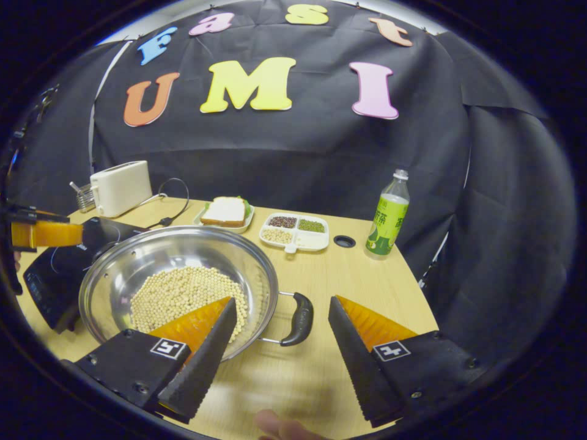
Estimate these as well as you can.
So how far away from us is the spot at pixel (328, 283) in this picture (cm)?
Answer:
about 31.4 centimeters
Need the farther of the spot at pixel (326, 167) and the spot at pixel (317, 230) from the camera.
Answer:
the spot at pixel (326, 167)
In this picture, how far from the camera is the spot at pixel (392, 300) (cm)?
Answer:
about 27.4 centimeters
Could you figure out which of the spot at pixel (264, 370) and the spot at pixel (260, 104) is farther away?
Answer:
the spot at pixel (260, 104)
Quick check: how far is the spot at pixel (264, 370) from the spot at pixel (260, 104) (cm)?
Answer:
about 75.3 centimeters
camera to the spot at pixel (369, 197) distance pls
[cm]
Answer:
about 65.6 centimeters
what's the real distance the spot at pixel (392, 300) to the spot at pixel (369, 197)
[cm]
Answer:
about 46.3 centimeters
